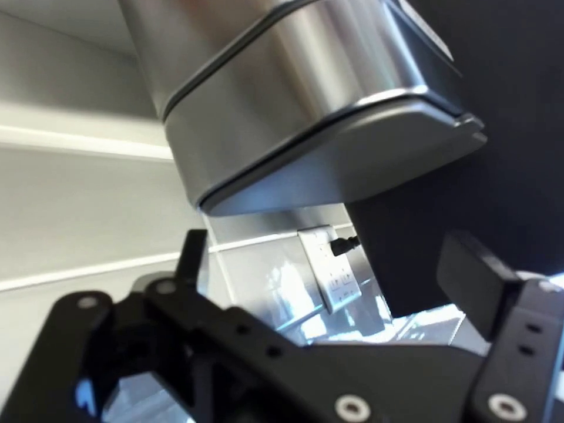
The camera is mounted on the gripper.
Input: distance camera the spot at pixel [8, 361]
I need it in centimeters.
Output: About 22.9 centimeters
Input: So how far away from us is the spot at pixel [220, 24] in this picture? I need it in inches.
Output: About 7.4 inches
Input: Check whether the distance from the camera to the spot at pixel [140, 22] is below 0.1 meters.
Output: Nope
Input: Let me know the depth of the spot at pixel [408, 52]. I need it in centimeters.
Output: About 19.0 centimeters
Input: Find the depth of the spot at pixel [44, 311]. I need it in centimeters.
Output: About 25.7 centimeters
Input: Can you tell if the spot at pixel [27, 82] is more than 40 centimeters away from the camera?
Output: Nope
